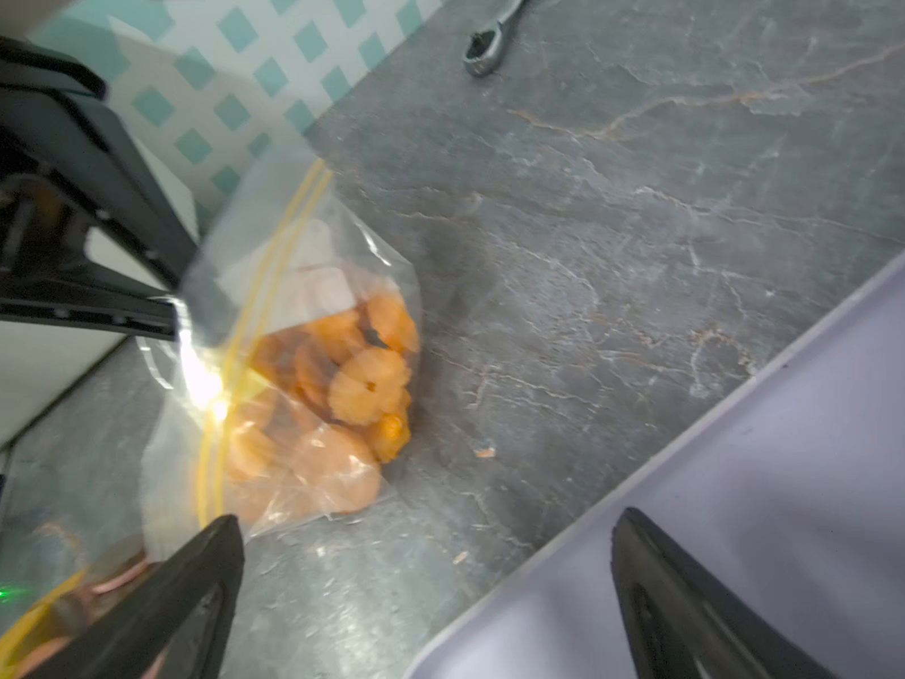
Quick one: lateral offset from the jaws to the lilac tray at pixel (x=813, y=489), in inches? Right: 4.7 inches
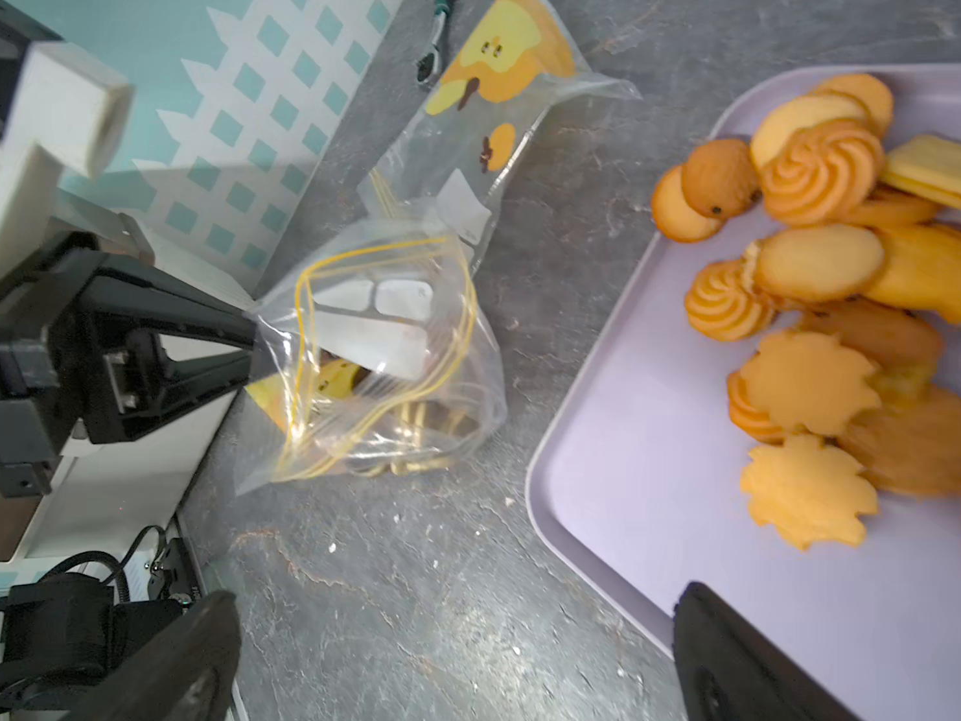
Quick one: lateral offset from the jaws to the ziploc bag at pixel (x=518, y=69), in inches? Right: 1.7 inches
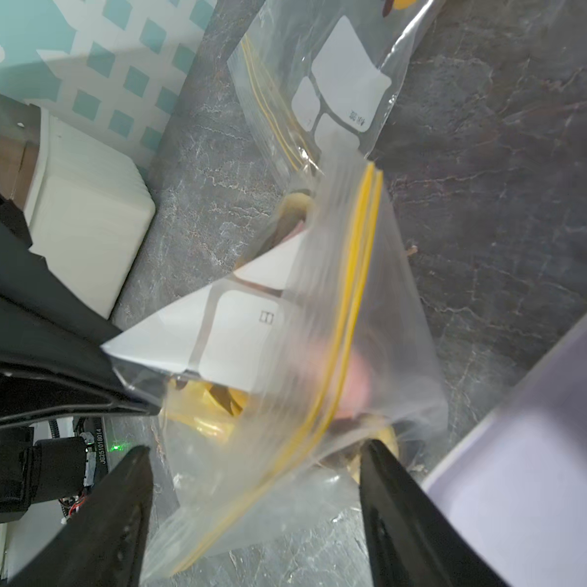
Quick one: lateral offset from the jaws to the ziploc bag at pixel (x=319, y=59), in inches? Right: 1.5 inches
